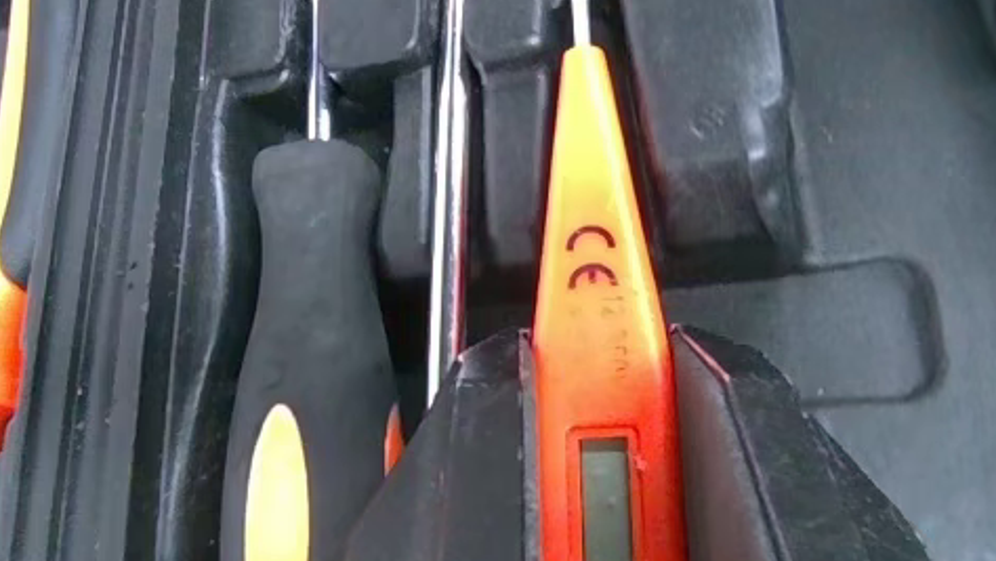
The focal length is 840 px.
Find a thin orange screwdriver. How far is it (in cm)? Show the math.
Pixel: (587, 417)
Opposite edges: (535, 370), (673, 368)
Size in pixels = sqrt((673 - 535)**2 + (370 - 368)**2) = 138 px
Actual size ~ 1.5 cm
Distance from the camera = focal length * actual size / size in pixels = 840 * 1.5 / 138 = 9.1 cm
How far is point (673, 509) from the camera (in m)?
0.087
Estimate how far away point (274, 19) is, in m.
0.129
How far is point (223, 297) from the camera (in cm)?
11.9
